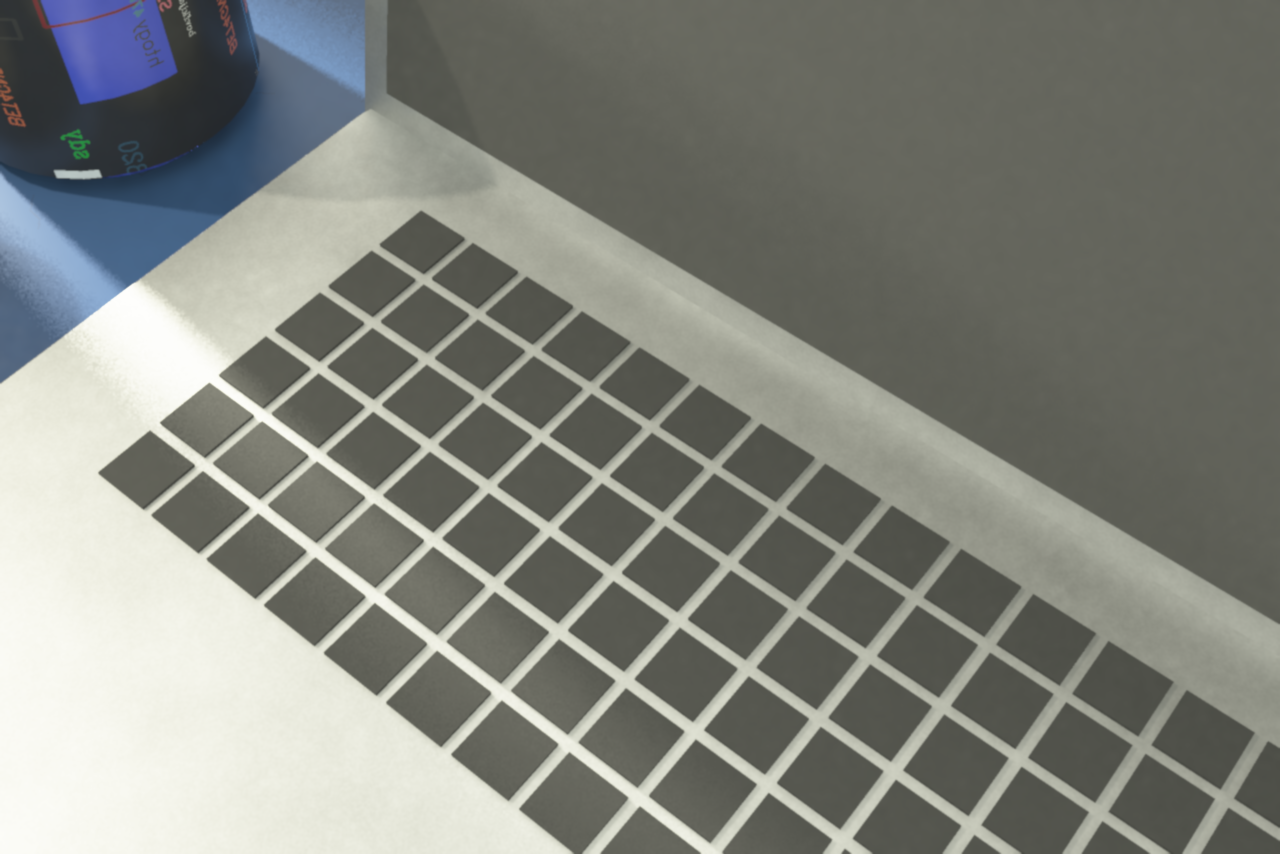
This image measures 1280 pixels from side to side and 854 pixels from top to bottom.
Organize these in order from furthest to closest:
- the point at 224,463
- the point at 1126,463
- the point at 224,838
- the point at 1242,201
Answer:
the point at 224,463 → the point at 1126,463 → the point at 224,838 → the point at 1242,201

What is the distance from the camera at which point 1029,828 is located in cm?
30.9

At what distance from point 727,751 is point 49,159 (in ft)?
0.83

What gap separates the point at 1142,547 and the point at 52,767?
0.24 meters

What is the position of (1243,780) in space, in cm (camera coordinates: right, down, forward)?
(12.6, 7.4, 31.6)

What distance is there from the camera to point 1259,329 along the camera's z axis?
0.29 meters

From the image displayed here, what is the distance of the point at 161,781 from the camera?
31.4cm

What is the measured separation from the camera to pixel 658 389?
14.75 inches

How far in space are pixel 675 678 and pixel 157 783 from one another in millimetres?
111

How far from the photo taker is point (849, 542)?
350mm

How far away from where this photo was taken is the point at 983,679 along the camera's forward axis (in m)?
0.33

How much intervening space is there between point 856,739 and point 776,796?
0.02 m

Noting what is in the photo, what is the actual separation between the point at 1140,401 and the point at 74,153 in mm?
289

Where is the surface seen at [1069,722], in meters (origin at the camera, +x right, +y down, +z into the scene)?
(0.092, 0.063, 0.323)

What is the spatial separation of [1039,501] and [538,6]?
0.559 ft

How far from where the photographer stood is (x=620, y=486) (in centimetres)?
35.9

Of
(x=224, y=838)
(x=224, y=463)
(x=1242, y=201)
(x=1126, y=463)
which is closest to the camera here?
(x=1242, y=201)

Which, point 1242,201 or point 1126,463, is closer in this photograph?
point 1242,201

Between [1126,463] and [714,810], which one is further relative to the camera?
[1126,463]

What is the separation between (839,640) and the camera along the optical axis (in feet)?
1.10

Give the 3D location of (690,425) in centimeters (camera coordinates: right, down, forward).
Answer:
(1.2, 0.0, 36.8)

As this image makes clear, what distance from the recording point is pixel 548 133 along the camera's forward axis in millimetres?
393

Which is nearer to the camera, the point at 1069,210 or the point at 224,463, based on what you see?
the point at 1069,210
